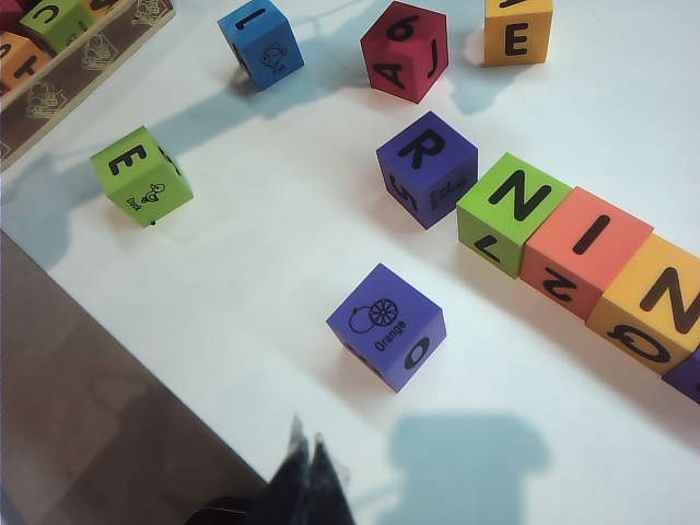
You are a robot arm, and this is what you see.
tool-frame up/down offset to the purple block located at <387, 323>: 10.8cm down
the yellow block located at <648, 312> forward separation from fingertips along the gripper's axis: 15.9cm
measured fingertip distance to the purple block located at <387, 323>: 20.7cm
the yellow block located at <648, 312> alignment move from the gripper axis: 16.5cm right and 8.5cm down
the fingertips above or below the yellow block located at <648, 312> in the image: below
